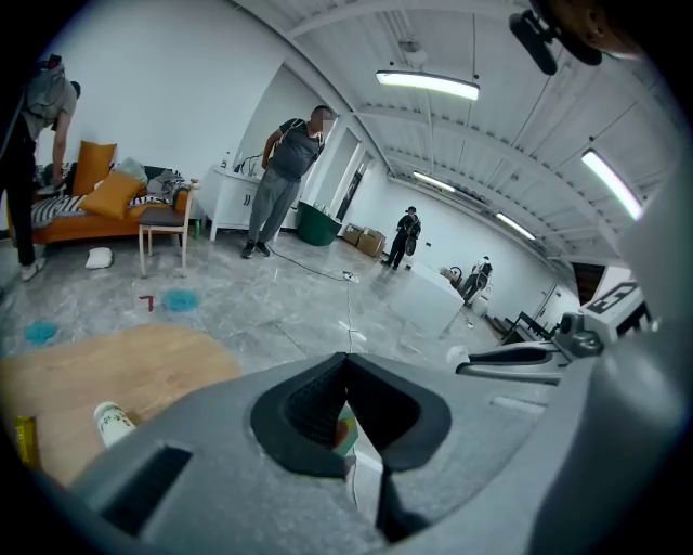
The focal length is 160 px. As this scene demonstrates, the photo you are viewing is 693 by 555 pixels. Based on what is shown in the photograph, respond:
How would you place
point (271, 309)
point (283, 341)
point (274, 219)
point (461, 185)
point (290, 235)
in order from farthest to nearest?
1. point (461, 185)
2. point (290, 235)
3. point (274, 219)
4. point (271, 309)
5. point (283, 341)

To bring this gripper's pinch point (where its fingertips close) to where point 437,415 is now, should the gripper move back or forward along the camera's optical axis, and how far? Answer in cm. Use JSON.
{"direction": "back", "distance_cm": 6.2}

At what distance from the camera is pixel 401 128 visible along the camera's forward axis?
2600mm

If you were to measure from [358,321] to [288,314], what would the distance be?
648 millimetres

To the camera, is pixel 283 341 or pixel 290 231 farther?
pixel 290 231

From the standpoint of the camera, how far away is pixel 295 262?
2.00 metres

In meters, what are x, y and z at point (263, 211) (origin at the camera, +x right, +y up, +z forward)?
(-0.849, 0.629, 1.518)

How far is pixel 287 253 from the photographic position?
2.16m

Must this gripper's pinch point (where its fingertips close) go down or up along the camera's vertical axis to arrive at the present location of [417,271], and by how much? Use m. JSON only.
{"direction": "up", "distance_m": 0.075}

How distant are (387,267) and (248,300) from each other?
340.4 cm

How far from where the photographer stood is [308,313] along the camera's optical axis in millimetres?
1269

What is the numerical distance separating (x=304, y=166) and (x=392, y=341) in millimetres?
1916

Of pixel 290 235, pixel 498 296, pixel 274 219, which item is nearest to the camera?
pixel 274 219

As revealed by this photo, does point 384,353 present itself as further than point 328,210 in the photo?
No

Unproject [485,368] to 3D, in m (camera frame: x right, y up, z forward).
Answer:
(0.119, -0.081, 0.103)

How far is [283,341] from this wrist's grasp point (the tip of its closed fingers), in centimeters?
98.5

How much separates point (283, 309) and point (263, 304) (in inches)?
5.98

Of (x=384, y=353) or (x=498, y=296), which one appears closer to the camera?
(x=384, y=353)

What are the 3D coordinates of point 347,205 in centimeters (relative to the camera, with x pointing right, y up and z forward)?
(1.0, 196.2, 453.3)

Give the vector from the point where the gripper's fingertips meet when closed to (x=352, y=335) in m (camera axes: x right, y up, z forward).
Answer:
(0.038, -0.448, 1.161)

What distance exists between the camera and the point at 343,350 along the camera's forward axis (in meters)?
1.08

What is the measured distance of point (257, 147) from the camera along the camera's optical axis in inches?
67.03

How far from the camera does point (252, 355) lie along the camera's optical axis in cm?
75.7

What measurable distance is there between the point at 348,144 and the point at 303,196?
1.64m

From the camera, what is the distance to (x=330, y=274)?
7.031ft

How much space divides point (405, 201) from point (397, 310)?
14.144ft

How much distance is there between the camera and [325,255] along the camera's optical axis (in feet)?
9.16
